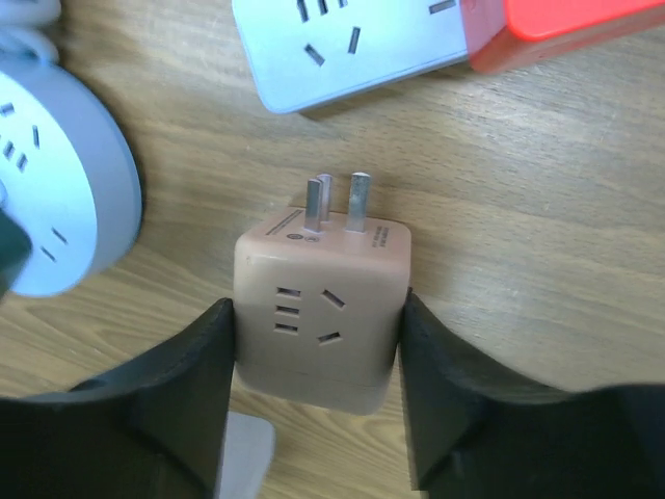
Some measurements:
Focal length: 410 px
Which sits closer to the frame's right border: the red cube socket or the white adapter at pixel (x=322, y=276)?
the red cube socket

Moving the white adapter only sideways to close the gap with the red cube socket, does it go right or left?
right

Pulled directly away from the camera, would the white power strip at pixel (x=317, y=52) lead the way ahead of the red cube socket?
yes

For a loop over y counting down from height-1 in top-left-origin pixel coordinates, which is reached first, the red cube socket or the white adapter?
the white adapter

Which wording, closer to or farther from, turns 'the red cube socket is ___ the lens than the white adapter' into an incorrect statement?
farther from

